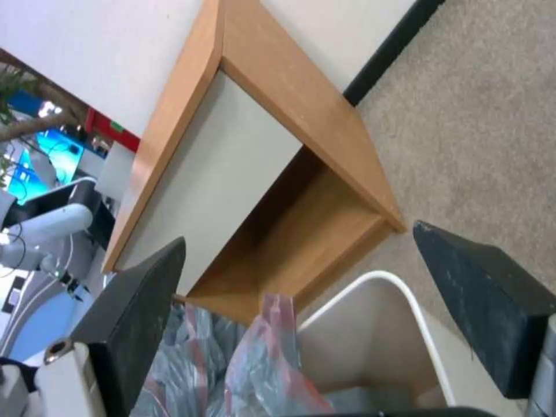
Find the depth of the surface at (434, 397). Roughly 43.7 centimetres.
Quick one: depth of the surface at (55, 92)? 109.5 centimetres.
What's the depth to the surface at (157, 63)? About 68.6 centimetres from the camera.
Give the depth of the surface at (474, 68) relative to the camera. Roughly 58.6 centimetres from the viewpoint.
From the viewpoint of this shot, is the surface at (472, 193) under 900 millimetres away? Yes.
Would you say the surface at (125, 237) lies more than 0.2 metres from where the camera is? Yes.
